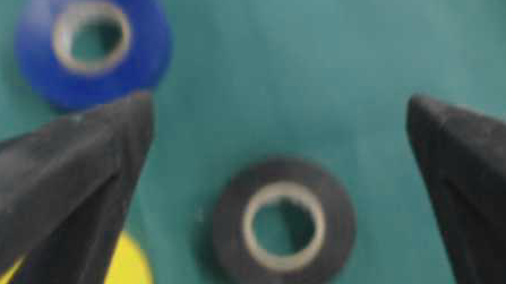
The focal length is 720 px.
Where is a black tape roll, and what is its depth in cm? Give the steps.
Position in the image: (276, 277)
Endpoints: (213, 229), (354, 229)
Size in the image = 354 − 213 = 141 px
True size ≈ 6.6 cm
Distance from the camera = focal length × true size / size in the image = 720 × 6.6 / 141 = 33.7 cm
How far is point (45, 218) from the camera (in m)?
0.107
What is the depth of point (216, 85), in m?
0.375
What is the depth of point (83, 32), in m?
0.377
